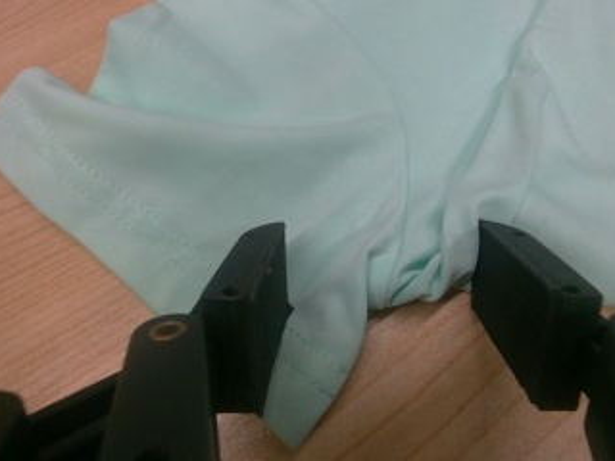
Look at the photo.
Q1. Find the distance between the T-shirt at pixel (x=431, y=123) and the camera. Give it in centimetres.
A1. approx. 10.7 centimetres

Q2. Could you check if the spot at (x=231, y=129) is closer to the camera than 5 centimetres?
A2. no

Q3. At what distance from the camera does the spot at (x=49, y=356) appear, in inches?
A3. approx. 4.5 inches

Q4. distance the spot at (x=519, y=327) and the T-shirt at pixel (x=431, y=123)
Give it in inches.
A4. approx. 2.2 inches

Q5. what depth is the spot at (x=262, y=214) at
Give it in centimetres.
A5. approx. 10.1 centimetres

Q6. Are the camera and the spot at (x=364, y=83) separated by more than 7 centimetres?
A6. yes

